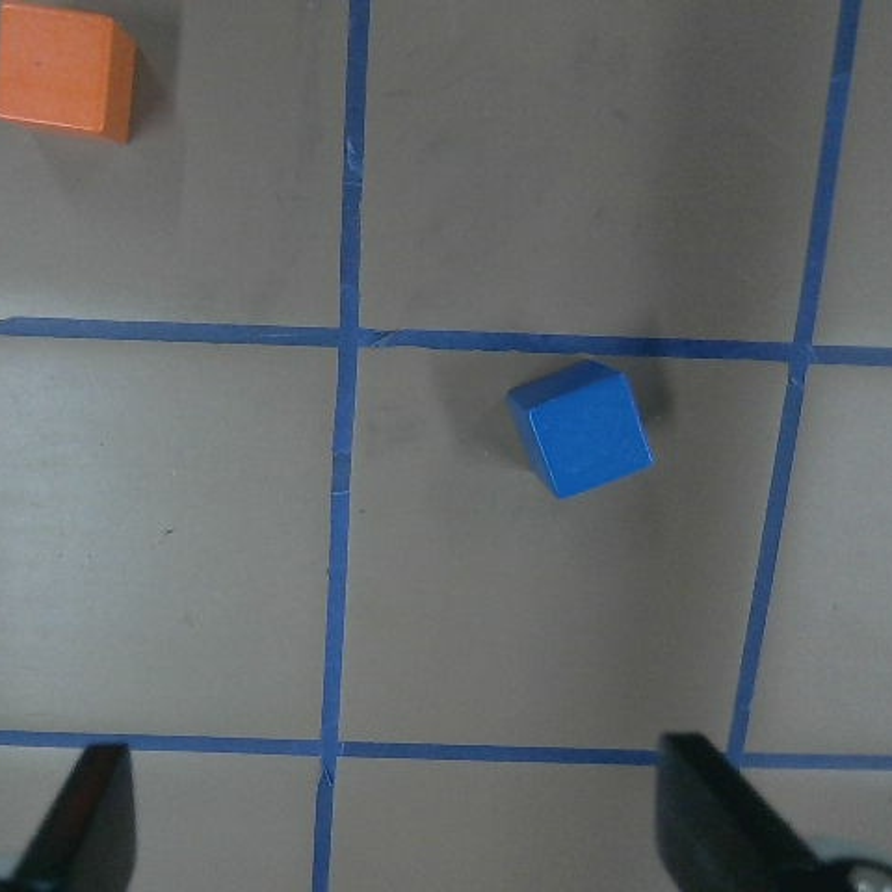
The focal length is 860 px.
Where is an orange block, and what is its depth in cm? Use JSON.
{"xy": [64, 60], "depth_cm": 37.3}
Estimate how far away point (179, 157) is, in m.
0.429
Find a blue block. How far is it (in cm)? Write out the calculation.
Location: (575, 417)
Edges: (560, 372), (603, 483)
Apparent span = √((603 − 560)² + (483 − 372)²) = 119 px
Actual span ≈ 6.2 cm
Depth = focal length × actual span ÷ apparent span = 860 × 6.2 ÷ 119 = 44.8 cm
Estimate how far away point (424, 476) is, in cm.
46.6
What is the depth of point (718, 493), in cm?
46.8
